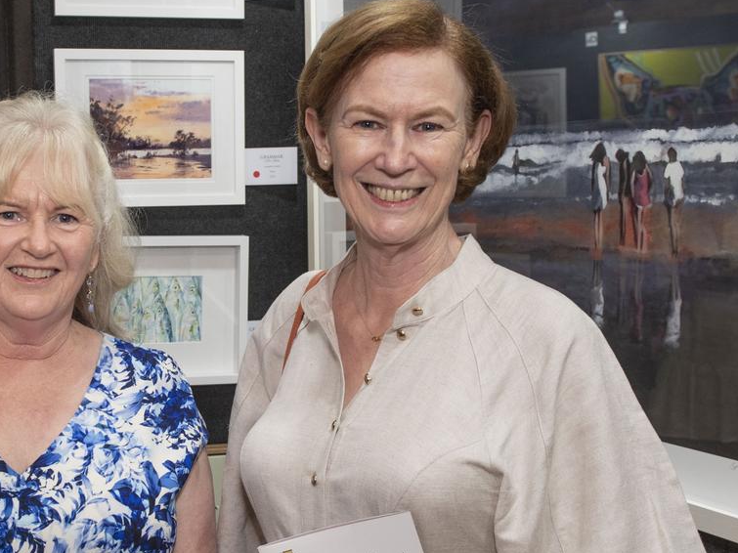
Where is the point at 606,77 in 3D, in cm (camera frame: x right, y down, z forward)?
(42, -35, 183)

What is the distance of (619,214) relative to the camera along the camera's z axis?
5.99 feet

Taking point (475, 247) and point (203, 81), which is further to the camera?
point (203, 81)

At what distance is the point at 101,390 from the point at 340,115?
660 millimetres

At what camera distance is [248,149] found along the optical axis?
2.93 m

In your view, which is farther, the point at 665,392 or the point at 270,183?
the point at 270,183

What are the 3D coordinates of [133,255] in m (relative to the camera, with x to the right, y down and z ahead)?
(-0.45, -0.04, 1.98)

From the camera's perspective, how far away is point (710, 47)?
1.61m

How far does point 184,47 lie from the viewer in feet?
9.48

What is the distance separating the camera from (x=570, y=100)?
1930 millimetres

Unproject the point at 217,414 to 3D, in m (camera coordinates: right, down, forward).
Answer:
(-0.44, 0.40, 3.00)

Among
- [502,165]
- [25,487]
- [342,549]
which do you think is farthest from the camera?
[502,165]

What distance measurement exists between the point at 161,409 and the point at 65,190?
42cm

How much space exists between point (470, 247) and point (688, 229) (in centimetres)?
37

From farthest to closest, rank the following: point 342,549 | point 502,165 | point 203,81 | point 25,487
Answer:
point 203,81
point 502,165
point 25,487
point 342,549

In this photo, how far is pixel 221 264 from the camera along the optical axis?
294 cm

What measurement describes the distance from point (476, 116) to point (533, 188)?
45 cm

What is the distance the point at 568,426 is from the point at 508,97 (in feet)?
1.80

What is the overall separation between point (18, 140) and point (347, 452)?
78cm

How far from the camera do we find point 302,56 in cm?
293

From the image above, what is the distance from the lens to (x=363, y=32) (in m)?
1.52

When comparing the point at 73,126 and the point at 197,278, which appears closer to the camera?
the point at 73,126

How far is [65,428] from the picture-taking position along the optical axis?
1763mm
